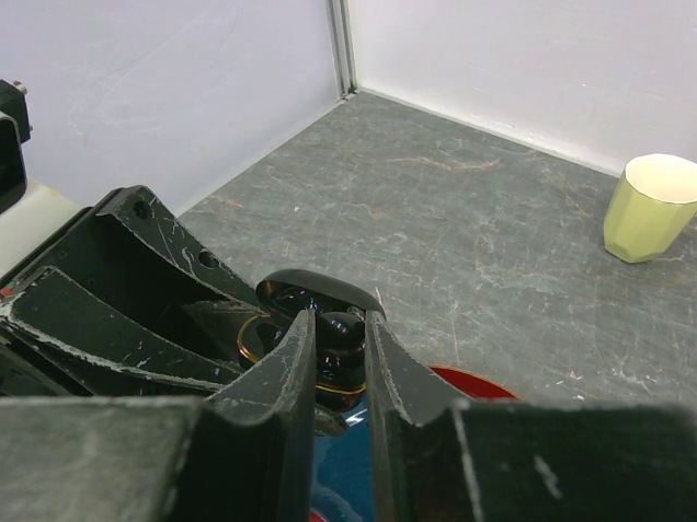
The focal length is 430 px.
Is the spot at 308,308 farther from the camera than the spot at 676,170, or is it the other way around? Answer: The spot at 676,170
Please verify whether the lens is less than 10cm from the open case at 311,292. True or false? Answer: False
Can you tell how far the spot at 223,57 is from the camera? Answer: 70.3cm
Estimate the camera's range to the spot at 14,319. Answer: 13.1cm
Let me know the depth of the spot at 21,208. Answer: 16.0cm
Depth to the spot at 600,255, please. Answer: 53.9cm
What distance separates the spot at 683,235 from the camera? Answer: 54.3cm
